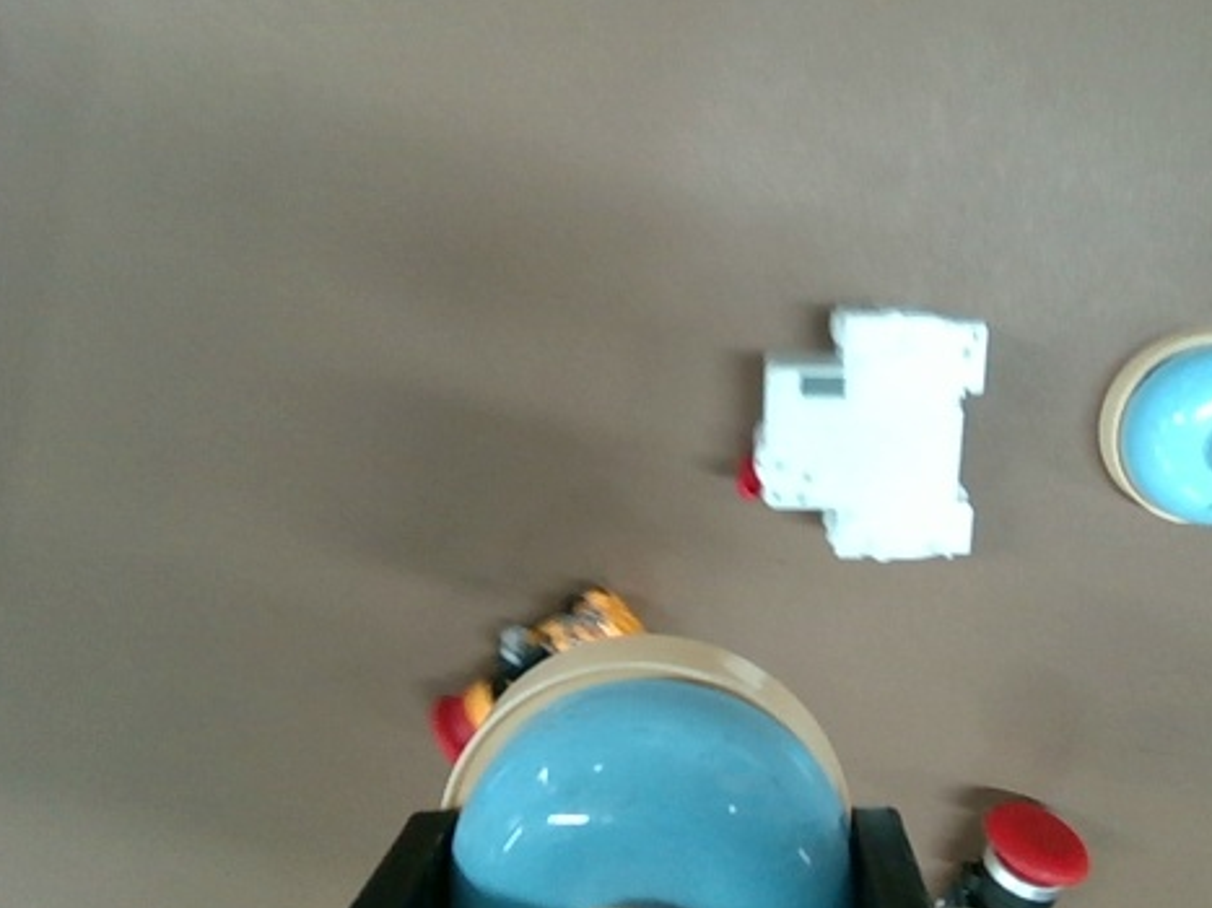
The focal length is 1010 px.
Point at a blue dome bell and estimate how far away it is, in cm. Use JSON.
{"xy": [639, 898], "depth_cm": 12.4}
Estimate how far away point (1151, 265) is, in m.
0.328
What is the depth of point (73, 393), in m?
0.348
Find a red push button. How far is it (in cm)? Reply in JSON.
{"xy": [1031, 849], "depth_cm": 35.3}
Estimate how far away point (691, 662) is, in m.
0.150
